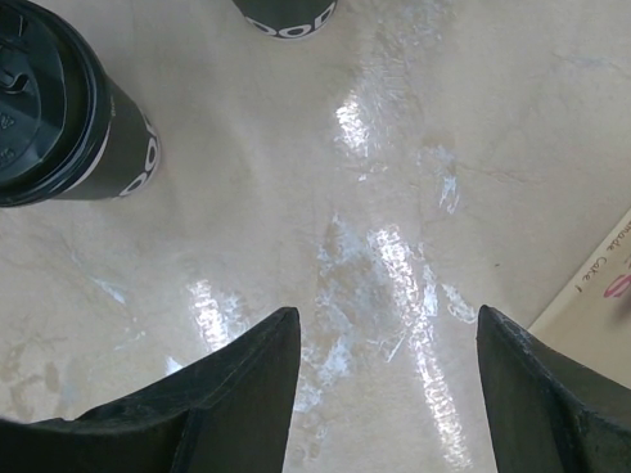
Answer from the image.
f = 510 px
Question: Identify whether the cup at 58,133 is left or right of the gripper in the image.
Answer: left

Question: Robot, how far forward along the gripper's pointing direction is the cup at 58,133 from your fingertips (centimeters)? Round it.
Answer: 8 cm

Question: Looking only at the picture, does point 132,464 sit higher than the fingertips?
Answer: no

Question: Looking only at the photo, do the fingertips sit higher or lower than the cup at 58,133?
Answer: lower

